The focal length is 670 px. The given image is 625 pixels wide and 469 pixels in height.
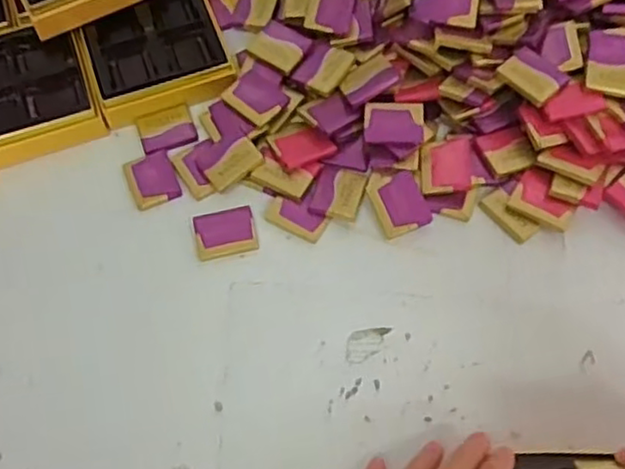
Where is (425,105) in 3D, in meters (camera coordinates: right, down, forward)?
(0.077, -0.089, 0.466)

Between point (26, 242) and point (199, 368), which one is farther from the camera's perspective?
point (26, 242)

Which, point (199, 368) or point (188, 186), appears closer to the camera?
point (199, 368)

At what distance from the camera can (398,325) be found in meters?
0.413

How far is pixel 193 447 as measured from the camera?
1.256ft

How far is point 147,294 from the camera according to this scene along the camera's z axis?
1.392 ft

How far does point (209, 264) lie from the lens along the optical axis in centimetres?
43.2

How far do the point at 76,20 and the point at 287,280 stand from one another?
0.250 meters

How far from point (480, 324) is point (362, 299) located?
2.90 inches

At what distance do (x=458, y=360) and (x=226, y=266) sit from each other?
0.513 ft

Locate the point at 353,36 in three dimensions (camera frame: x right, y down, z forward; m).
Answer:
(0.029, -0.142, 0.487)

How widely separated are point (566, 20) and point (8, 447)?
45.9 cm

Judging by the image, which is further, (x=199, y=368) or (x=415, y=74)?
(x=415, y=74)

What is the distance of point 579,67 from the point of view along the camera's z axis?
0.454 meters

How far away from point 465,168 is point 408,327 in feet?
0.377

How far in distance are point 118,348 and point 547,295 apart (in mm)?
269

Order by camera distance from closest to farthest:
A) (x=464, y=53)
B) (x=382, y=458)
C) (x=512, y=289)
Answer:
1. (x=382, y=458)
2. (x=512, y=289)
3. (x=464, y=53)

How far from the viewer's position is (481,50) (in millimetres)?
466

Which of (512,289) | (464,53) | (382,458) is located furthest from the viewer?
(464,53)

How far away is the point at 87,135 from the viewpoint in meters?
0.480

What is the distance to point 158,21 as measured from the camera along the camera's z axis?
19.75 inches

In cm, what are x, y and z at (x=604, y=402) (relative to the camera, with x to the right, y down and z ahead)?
(16.8, 9.7, 38.9)

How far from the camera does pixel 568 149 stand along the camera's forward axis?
44.7 centimetres
